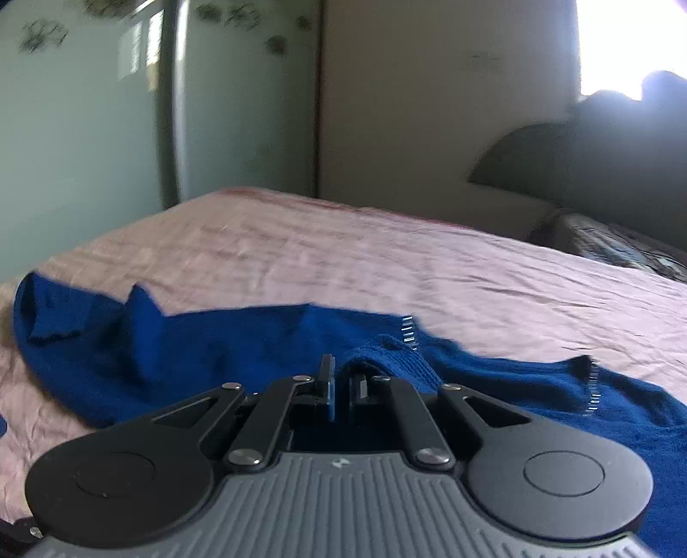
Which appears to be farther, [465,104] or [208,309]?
[465,104]

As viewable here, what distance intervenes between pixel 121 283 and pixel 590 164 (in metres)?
1.460

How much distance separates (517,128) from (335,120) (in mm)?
817

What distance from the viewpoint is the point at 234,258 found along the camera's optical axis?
38.4 centimetres

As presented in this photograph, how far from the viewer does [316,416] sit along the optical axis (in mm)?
87

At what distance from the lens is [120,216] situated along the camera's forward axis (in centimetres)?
73.4

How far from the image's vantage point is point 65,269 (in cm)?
33.0

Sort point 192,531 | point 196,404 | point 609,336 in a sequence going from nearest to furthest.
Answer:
point 192,531 < point 196,404 < point 609,336

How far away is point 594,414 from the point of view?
0.167 meters

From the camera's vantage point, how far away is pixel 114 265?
35.0cm

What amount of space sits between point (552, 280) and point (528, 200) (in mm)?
947

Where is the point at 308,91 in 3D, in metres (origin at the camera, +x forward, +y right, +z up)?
(1.294, -0.147, 0.892)

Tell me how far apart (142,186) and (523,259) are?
94.7 cm

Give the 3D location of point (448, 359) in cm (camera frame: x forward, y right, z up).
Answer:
(23.1, 8.2, -5.7)

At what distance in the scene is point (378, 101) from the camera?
4.100ft

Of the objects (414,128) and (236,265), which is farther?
(414,128)

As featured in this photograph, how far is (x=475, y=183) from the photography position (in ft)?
3.947
